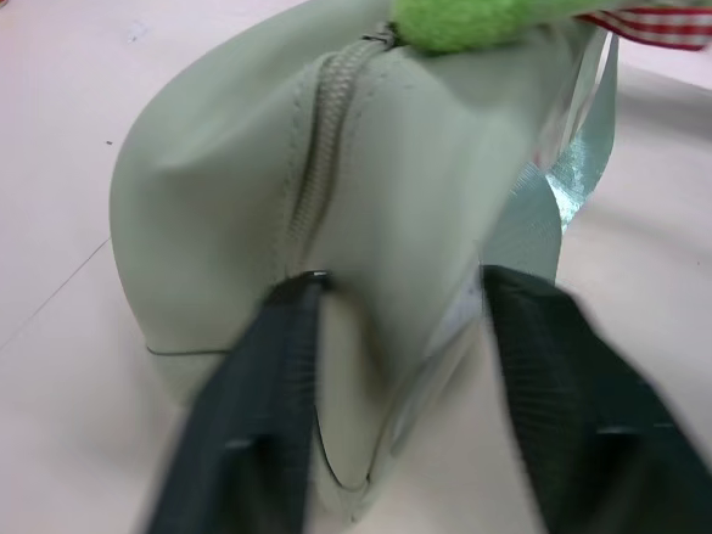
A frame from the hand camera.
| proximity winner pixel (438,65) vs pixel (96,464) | pixel (438,65) |
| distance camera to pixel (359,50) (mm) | 96 |
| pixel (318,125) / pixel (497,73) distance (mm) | 38 |
